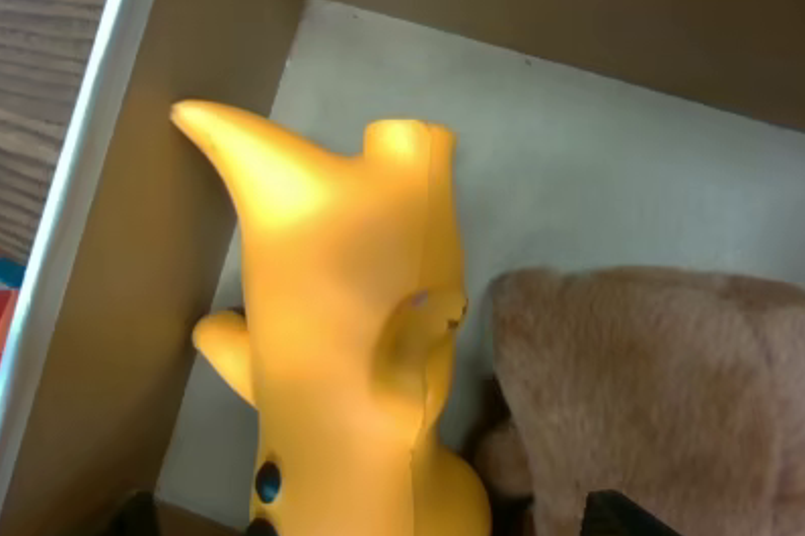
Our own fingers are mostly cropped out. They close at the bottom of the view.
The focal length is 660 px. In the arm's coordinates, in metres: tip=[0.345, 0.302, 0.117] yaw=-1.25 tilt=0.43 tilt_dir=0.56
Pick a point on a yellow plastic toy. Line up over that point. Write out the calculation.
Yellow plastic toy: pixel (343, 350)
Going straight down, the gripper lands at: (385, 433)
Gap right in the picture ≈ -0.009 m
Gap up in the picture ≈ 0.020 m
Picture right, in the arm's axes = (cos(yaw), sin(yaw)) = (cos(-1.25), sin(-1.25)) = (0.315, -0.949)
Picture up, in the arm's axes = (-sin(yaw), cos(yaw)) = (0.949, 0.315)
Move = gap right × picture right + gap up × picture up = -0.009 × (0.315, -0.949) + 0.020 × (0.949, 0.315) = (0.016, 0.015) m
New position = tip + move = (0.345, 0.302) + (0.016, 0.015) = (0.361, 0.317) m
Length of the move = √(0.016² + 0.015²) = 0.022 m
Already lined up (within 0.02 m)? 0.022 ≥ 0.02, so no
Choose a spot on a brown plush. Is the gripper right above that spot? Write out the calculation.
Brown plush: pixel (688, 431)
Going straight down, the gripper lands at: (385, 433)
Gap right in the picture ≈ 0.060 m
Gap up in the picture ≈ 0.007 m
Picture right, in the arm's axes = (cos(yaw), sin(yaw)) = (cos(-1.25), sin(-1.25)) = (0.315, -0.949)
Picture up, in the arm's axes = (-sin(yaw), cos(yaw)) = (0.949, 0.315)
Move = gap right × picture right + gap up × picture up = 0.060 × (0.315, -0.949) + 0.007 × (0.949, 0.315) = (0.026, -0.055) m
New position = tip + move = (0.345, 0.302) + (0.026, -0.055) = (0.371, 0.247) m
Length of the move = √(0.026² + (-0.055)²) = 0.061 m
Lined up (within 0.02 m)? 0.061 ≥ 0.02, so no
